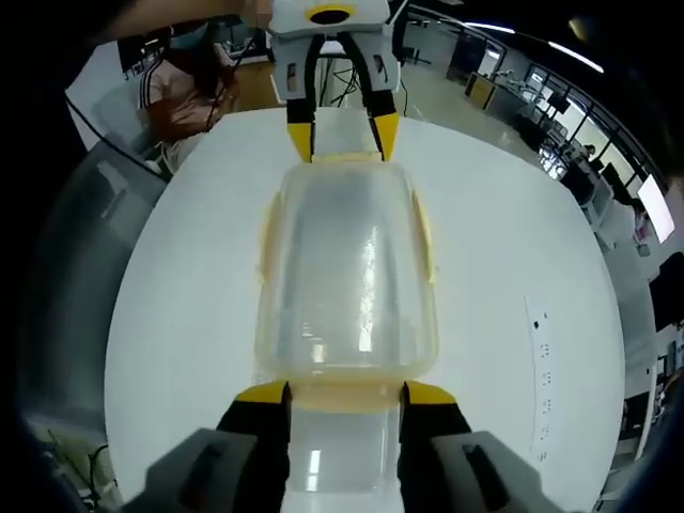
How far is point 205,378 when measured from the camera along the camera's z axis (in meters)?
0.173

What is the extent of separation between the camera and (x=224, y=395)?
16.9cm

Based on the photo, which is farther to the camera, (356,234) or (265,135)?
(265,135)

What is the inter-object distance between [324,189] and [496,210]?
311mm

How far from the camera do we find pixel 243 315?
20.7cm

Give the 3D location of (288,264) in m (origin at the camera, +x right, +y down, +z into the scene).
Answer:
(-0.046, -0.009, 0.186)

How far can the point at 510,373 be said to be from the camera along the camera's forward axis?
198 mm

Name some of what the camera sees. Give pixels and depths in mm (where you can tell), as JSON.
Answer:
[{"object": "thin marked strip", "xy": [540, 353]}, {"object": "container", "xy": [347, 267], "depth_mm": 189}]

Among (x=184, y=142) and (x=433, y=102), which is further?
(x=433, y=102)

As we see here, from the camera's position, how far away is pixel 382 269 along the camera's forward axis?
18.9 cm

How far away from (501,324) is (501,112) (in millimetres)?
4994

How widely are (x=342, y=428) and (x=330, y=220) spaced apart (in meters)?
0.191

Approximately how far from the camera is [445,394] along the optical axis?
84 mm

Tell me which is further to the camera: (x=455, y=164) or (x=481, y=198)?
(x=455, y=164)

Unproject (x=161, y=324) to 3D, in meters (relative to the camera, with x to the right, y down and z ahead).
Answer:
(-0.204, 0.055, 0.189)

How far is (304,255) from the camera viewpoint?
19.1cm

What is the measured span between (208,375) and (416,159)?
1.437 feet

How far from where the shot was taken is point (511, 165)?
429 millimetres
